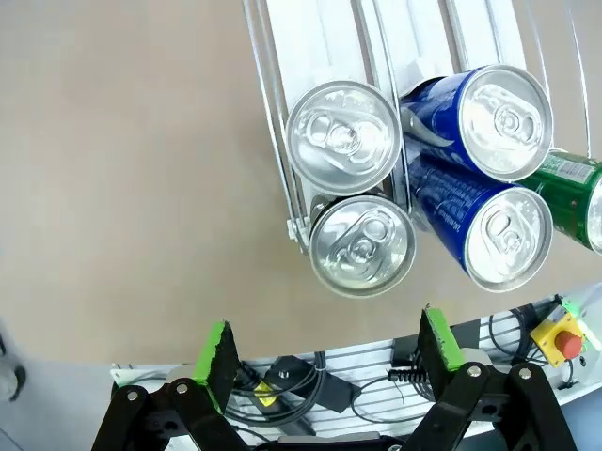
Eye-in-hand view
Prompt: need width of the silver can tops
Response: 5.2 cm.

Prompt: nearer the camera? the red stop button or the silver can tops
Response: The silver can tops.

